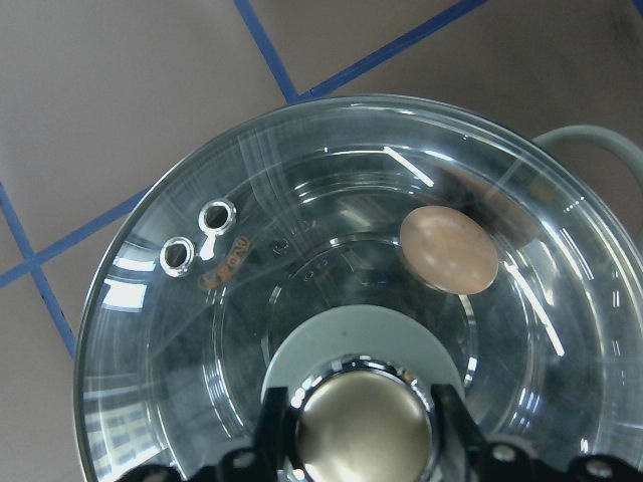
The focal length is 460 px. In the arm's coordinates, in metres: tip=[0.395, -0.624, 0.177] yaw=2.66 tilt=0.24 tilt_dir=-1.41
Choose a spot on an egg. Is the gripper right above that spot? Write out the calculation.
Egg: at (449, 251)
Where the gripper would land: (359, 412)
Gap right in the picture ≈ 0.042 m
Gap up in the picture ≈ 0.060 m
Picture right, in the arm's axes = (cos(yaw), sin(yaw)) = (cos(2.66), sin(2.66)) = (-0.886, 0.463)
Picture up, in the arm's axes = (-sin(yaw), cos(yaw)) = (-0.463, -0.886)
Move = gap right · picture right + gap up · picture up = 0.042 · (-0.886, 0.463) + 0.060 · (-0.463, -0.886) = (-0.065, -0.034) m
Goal = tip + move = (0.395, -0.624) + (-0.065, -0.034) = (0.330, -0.658) m
Length of the move = √((-0.065)² + (-0.034)²) = 0.073 m
Lined up (within 0.02 m)? 0.073 ≥ 0.02, so no
